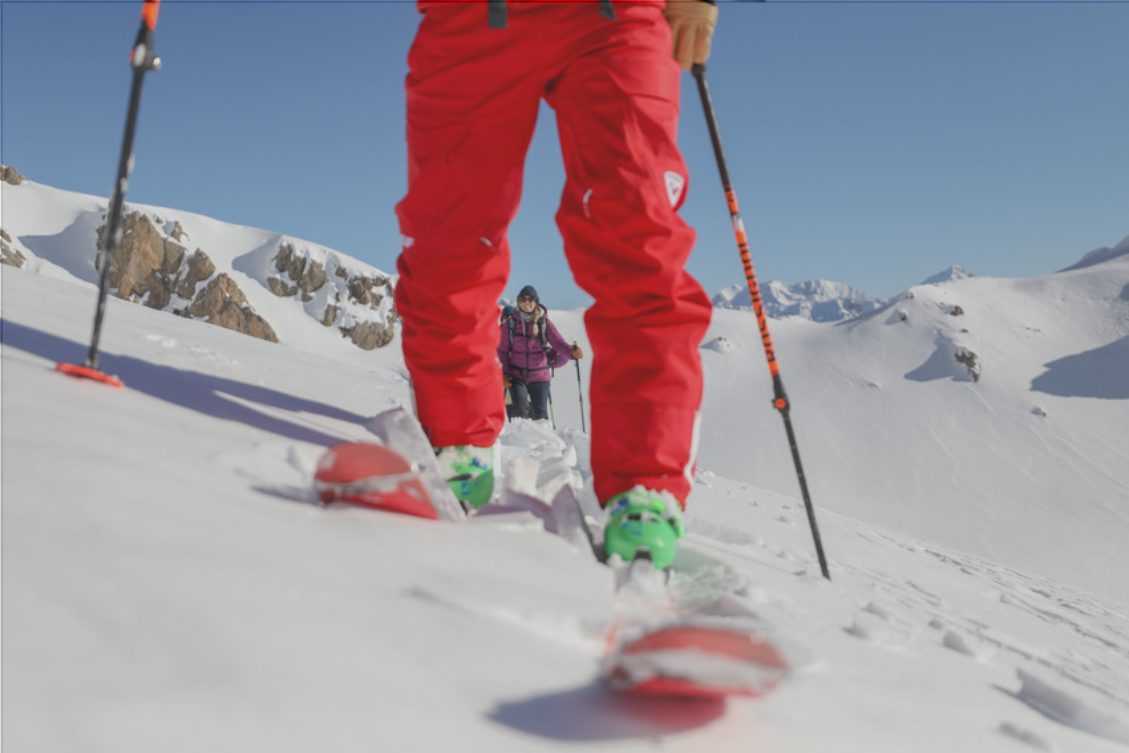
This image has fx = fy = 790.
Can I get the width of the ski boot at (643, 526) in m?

About 0.11 meters

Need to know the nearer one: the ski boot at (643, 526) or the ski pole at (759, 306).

The ski boot

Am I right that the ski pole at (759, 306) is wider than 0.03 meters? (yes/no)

No

